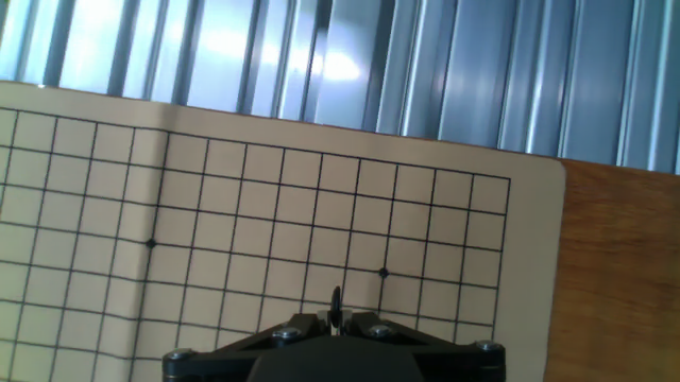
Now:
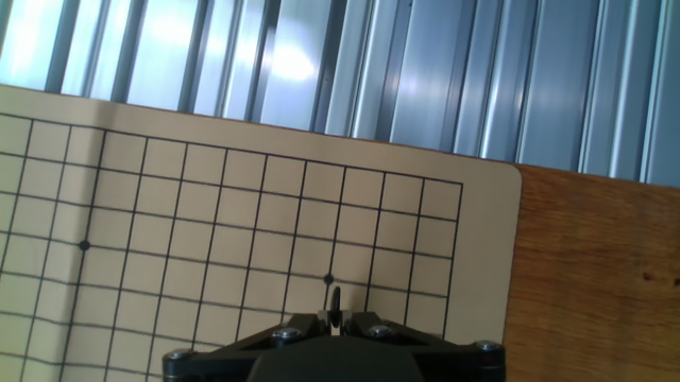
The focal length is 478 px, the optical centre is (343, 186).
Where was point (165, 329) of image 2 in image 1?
[229, 322]
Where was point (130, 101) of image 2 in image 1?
[189, 103]
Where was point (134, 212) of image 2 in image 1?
[198, 211]
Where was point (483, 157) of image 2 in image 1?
[529, 152]
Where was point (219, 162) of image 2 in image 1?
[277, 162]
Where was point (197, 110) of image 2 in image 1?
[253, 112]
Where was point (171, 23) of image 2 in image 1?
[226, 28]
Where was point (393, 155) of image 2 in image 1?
[442, 152]
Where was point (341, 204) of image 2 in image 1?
[394, 200]
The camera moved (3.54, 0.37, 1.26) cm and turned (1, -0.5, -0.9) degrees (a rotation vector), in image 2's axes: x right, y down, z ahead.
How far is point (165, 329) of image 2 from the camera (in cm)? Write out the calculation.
In image 1: (229, 322)
Lens distortion: small
Corrected for the turn = (229, 322) rotated by (-1, 0.5, 0.9) degrees = (231, 329)
Parallax in x = 231 − 165 = 66 px
Pixels from centre = 231 − 343 = -112 px
Depth = (focal length × move right − pixels from centre × move ahead) ÷ parallax = (478 × 3.54 − (-112) × 1.26) ÷ 66 = (1692.12 − (-141.12)) ÷ 66 = 1833.24 ÷ 66 = 27.8 cm
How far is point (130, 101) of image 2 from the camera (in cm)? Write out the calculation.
In image 1: (189, 103)
Lens distortion: small
Corrected for the turn = (189, 103) rotated by (-1, 0.5, 0.9) degrees = (195, 109)
Parallax in x = 195 − 130 = 65 px
Pixels from centre = 195 − 343 = -148 px
Depth = (focal length × move right − pixels from centre × move ahead) ÷ parallax = (478 × 3.54 − (-148) × 1.26) ÷ 65 = (1692.12 − (-186.48)) ÷ 65 = 1878.6 ÷ 65 = 28.9 cm
